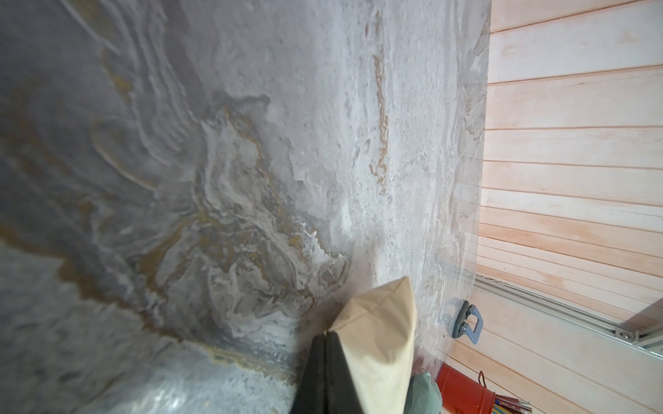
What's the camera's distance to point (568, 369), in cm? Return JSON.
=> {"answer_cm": 64.7}
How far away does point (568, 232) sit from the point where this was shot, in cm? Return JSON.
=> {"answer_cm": 47.4}
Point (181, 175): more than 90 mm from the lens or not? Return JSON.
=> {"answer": false}
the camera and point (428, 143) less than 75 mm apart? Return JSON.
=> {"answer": false}
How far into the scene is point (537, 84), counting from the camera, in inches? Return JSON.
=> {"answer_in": 11.8}
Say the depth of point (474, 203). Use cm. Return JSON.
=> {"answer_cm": 41.4}
